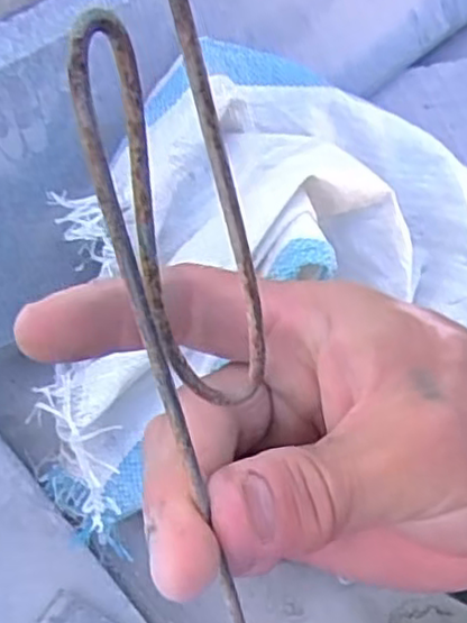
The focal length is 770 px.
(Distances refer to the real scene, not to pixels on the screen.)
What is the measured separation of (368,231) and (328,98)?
0.101 meters

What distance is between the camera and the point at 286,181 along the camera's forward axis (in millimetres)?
504

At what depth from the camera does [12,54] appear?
1.571 feet

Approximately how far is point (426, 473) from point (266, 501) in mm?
36

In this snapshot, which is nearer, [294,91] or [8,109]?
[8,109]

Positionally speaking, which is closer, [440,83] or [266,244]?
[266,244]

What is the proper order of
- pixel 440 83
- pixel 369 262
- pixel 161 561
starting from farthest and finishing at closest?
pixel 440 83, pixel 369 262, pixel 161 561

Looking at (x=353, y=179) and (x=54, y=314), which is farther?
(x=353, y=179)

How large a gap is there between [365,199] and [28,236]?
0.739 feet

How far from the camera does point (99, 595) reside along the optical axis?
50.0 centimetres

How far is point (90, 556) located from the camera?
51.1 centimetres

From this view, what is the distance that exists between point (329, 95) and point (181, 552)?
1.502 ft

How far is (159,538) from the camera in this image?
15.5 cm

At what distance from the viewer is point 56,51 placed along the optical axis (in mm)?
496

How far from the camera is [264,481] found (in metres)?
0.170

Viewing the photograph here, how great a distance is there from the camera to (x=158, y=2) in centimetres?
53.3

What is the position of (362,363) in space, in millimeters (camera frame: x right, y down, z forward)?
(31, 13, 187)

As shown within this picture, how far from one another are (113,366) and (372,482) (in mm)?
304

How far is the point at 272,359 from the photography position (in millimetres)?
193

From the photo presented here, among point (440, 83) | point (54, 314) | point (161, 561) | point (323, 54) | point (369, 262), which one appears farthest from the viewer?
point (440, 83)

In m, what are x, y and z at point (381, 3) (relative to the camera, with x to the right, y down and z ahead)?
(0.125, -0.258, 0.672)

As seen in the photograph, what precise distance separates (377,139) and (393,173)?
27 mm

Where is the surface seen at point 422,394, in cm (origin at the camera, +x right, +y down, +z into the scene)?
(4.4, 1.9, 17.9)
